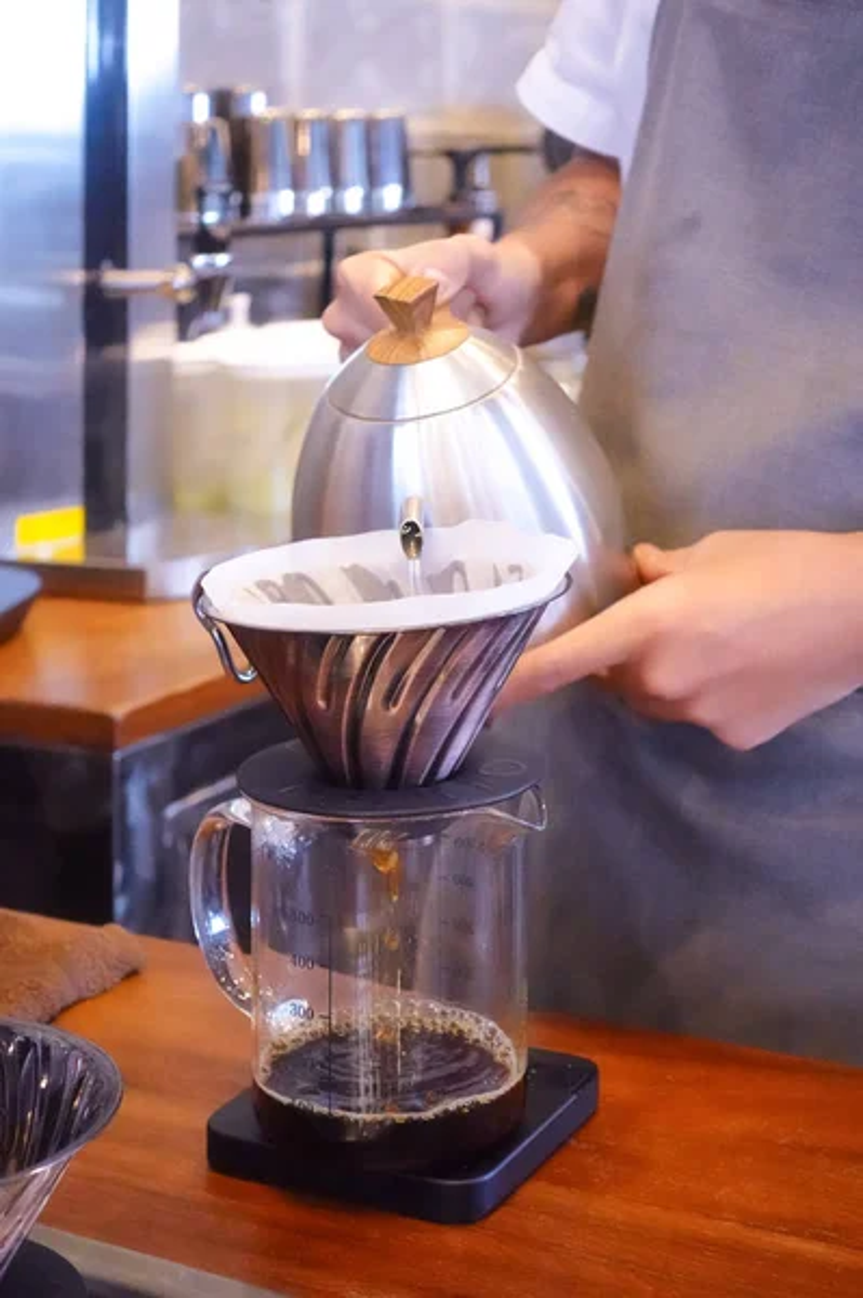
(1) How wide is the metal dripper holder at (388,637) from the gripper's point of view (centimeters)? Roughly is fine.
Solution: 11 centimeters
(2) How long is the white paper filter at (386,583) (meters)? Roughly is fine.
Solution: 0.13 meters
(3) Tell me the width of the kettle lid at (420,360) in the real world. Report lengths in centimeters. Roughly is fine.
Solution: 7 centimeters
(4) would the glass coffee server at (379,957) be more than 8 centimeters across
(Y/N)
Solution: Y
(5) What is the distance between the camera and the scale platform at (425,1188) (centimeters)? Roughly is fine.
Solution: 93 centimeters
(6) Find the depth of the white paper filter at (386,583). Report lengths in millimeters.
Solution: 984 millimeters
